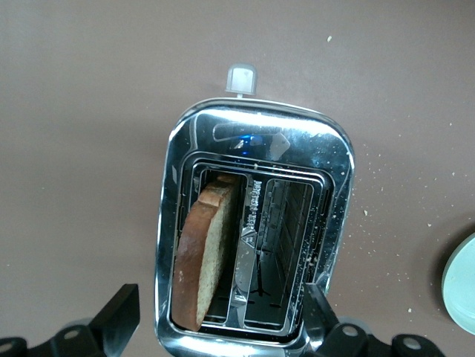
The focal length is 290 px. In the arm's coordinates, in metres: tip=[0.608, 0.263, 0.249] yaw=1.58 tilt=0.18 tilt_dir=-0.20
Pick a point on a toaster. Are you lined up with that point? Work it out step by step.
Toaster: at (252, 231)
Where the gripper would land: (231, 226)
Error right in the image ≈ 0.018 m
Error up in the image ≈ 0.003 m
Image right, in the arm's axes = (cos(yaw), sin(yaw)) = (cos(1.58), sin(1.58)) = (-0.009, 1.000)
Image up, in the arm's axes = (-sin(yaw), cos(yaw)) = (-1.000, -0.009)
Move = error right · image right + error up · image up = 0.018 · (-0.009, 1.000) + 0.003 · (-1.000, -0.009) = (-0.003, 0.018) m
Target = tip + move = (0.608, 0.263) + (-0.003, 0.018) = (0.605, 0.281) m
Length of the move = √((-0.003)² + 0.018²) = 0.018 m
Lined up (within 0.02 m)? 0.018 < 0.02, so yes
